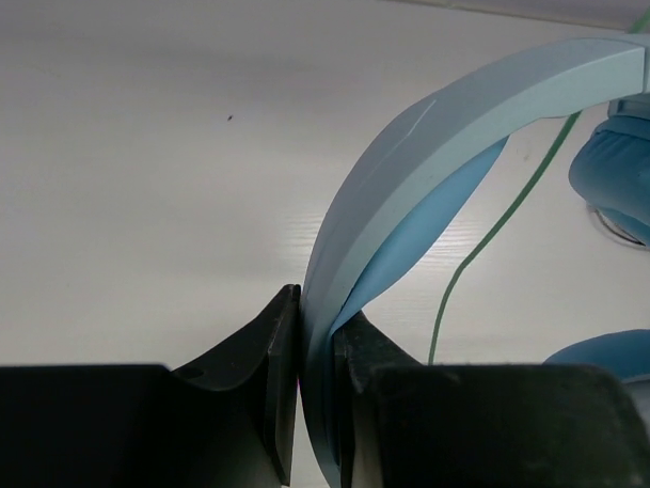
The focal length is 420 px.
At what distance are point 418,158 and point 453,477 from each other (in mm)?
72

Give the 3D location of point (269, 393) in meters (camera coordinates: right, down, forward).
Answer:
(-0.011, 0.028, 0.079)

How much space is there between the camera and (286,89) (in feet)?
1.488

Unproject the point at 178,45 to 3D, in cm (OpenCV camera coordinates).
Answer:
(-15.4, -20.9, 44.2)

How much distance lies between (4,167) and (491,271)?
0.495 m

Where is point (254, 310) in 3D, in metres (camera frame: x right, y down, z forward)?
(-0.068, 0.064, 0.404)

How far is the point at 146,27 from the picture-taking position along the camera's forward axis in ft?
1.444

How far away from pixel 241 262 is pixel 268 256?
26mm

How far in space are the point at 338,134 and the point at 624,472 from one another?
1.464ft

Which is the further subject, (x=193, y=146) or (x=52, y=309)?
(x=193, y=146)

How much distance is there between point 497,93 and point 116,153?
1.331ft

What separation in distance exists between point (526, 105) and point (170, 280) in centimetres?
36.8

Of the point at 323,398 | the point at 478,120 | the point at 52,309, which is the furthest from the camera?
the point at 52,309

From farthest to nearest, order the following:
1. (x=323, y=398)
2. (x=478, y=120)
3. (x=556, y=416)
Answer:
(x=323, y=398) > (x=478, y=120) > (x=556, y=416)

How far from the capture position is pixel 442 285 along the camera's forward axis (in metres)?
0.441

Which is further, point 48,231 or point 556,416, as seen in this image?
point 48,231

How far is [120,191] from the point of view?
0.404 meters

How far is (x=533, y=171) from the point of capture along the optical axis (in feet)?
1.595

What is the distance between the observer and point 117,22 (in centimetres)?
43.6

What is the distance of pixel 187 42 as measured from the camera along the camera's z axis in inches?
17.50

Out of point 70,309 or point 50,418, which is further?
point 70,309

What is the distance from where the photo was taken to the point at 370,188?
98 millimetres

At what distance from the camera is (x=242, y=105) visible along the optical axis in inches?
17.39
